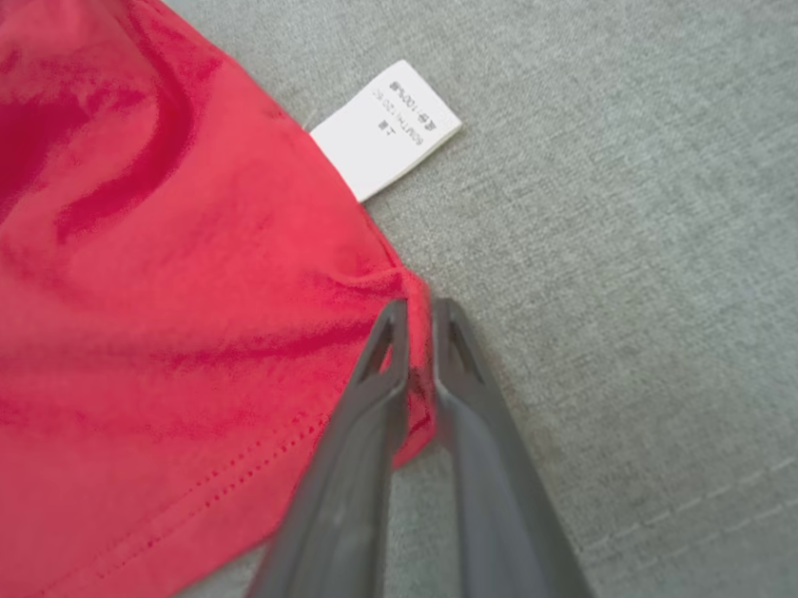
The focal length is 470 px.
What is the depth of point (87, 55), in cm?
13.5
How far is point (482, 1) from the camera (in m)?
0.131
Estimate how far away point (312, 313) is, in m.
0.109
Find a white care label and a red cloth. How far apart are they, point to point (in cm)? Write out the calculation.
White care label: at (394, 124), depth ~ 12.0 cm
Red cloth: at (89, 376), depth ~ 12.1 cm
Difference in the image plane ~ 10.4 cm
Depth difference = 12.1 - 12.0 = 0.1 cm
Distance = sqrt(difference in the image plane**2 + depth difference**2) = sqrt(10.4**2 + 0.1**2) = 10.4 cm
